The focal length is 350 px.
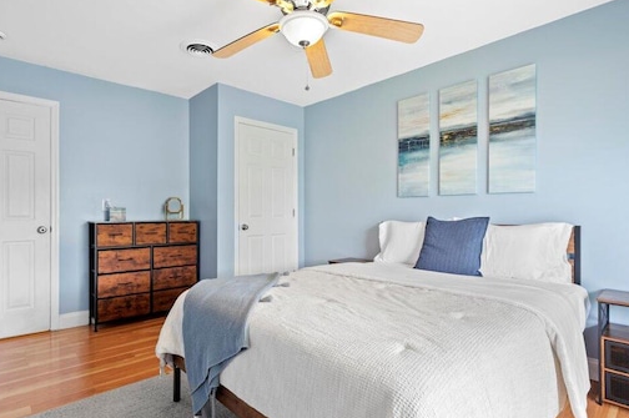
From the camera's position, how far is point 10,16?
2474mm

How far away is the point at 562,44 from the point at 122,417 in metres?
3.76

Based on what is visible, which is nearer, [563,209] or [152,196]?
[563,209]

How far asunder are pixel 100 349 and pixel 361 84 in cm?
354

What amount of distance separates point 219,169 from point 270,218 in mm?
882

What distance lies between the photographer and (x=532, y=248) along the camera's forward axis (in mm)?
2469

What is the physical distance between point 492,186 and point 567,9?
1.30 metres

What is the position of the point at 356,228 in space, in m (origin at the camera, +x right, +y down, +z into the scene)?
(0.47, 0.23, 4.04)

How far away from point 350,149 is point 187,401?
9.73ft

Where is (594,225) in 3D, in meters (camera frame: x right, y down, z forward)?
(1.92, 0.11, 2.48)

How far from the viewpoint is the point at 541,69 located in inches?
107

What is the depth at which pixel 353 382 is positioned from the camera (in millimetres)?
1026

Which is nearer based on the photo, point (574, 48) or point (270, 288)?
point (270, 288)

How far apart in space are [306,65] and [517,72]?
178 cm

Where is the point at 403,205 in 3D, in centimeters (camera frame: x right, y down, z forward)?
(89, -4, 358)

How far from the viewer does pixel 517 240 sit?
2.55 metres

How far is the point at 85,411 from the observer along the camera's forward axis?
6.47 feet

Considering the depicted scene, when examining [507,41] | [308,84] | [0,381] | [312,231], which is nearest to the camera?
[0,381]

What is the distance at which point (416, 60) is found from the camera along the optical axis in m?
3.28

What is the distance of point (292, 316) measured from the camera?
1.47 m

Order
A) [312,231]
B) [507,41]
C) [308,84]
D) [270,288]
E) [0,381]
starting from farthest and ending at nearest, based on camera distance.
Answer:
[312,231]
[308,84]
[507,41]
[0,381]
[270,288]

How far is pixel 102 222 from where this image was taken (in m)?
3.39
